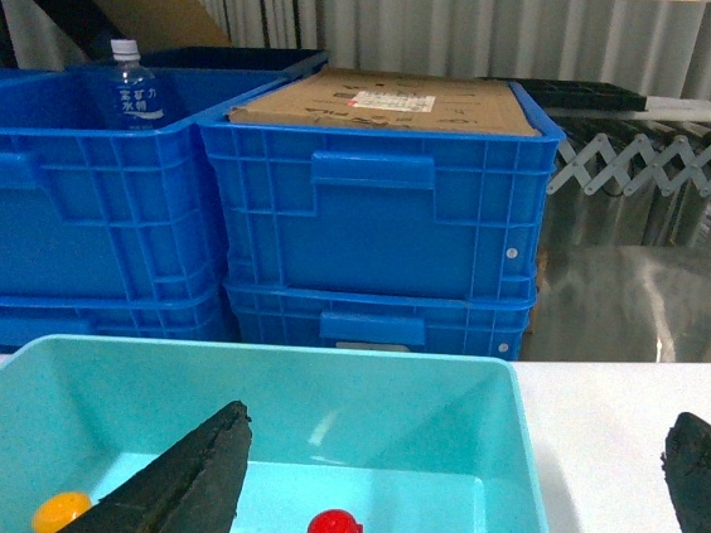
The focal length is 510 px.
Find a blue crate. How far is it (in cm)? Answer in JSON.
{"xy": [382, 212], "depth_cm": 45.1}
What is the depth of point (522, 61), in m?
1.748
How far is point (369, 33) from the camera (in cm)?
171.5
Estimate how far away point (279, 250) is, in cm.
47.5
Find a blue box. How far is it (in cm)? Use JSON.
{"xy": [110, 214], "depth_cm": 42.5}
